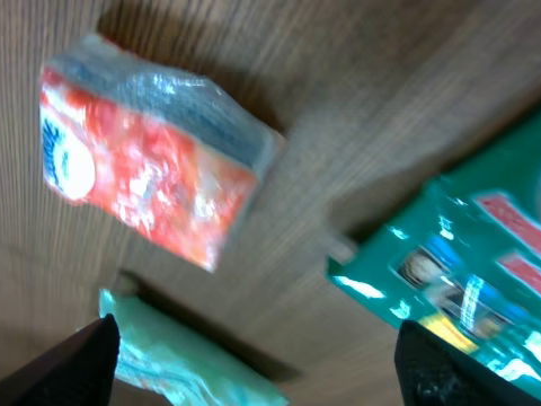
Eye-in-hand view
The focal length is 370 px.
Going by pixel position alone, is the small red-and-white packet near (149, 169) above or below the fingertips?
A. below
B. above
B
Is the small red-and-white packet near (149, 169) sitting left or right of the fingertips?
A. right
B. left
B
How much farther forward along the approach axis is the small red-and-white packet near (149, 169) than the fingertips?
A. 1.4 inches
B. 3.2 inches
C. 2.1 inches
A
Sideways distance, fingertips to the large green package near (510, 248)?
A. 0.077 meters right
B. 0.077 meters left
A
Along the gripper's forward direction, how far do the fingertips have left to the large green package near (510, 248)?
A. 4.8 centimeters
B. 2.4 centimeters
B
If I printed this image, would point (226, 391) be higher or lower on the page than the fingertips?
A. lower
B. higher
A
